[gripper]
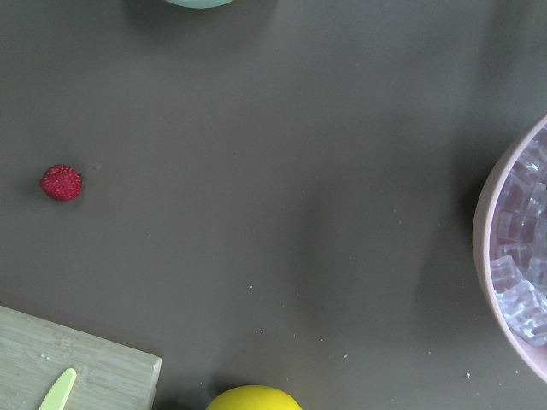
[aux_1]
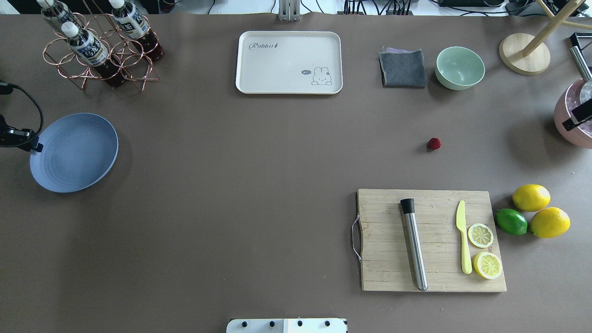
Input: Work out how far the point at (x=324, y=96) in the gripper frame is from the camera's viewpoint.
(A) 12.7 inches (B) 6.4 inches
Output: (A) 12.7 inches
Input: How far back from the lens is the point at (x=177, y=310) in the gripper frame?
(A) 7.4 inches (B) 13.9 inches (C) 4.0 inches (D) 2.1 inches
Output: (B) 13.9 inches
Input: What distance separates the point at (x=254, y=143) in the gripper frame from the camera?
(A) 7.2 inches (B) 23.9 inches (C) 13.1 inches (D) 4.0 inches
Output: (C) 13.1 inches
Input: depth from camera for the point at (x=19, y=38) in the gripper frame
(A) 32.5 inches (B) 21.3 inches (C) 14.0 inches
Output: (C) 14.0 inches
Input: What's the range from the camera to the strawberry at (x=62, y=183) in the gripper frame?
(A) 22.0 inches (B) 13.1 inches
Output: (B) 13.1 inches
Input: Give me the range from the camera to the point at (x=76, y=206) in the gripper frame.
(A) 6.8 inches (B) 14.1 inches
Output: (B) 14.1 inches
